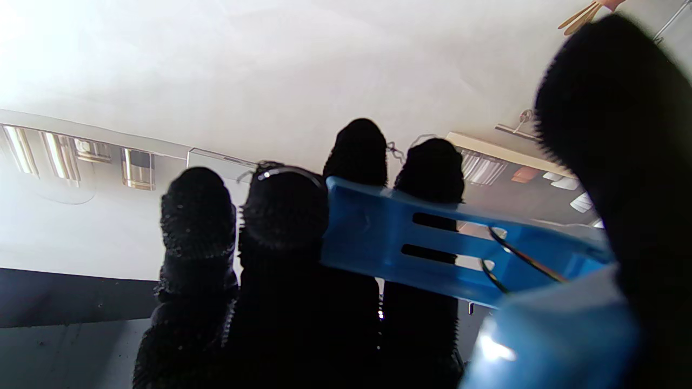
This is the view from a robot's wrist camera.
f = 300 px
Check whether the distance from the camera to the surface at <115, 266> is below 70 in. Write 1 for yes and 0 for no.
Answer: 1
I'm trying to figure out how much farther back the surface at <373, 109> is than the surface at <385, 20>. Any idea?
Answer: 4.1 in
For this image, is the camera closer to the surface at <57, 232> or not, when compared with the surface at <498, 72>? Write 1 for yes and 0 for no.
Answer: 0
